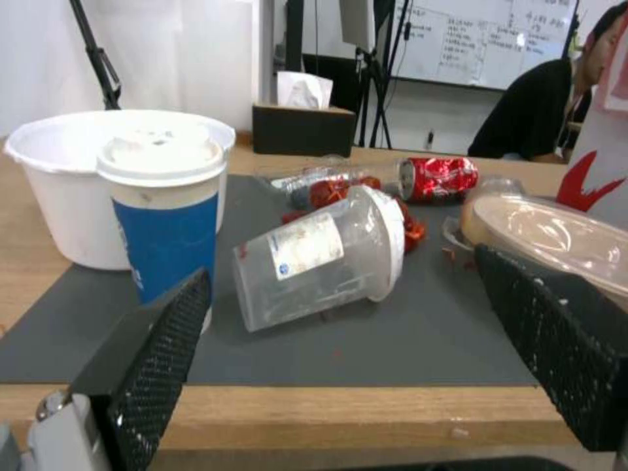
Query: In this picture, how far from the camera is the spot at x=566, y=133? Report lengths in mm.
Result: ~1590 mm
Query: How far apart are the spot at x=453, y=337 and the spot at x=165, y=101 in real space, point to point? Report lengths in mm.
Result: ~722 mm
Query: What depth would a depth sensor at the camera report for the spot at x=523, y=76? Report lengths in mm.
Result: ~1672 mm
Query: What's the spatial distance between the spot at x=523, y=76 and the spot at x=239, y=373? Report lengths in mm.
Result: ~1989 mm
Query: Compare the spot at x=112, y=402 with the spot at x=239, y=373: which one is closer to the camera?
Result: The spot at x=112, y=402
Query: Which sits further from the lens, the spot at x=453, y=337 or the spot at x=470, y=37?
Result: The spot at x=470, y=37
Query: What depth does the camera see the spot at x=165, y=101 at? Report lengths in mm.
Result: ~741 mm
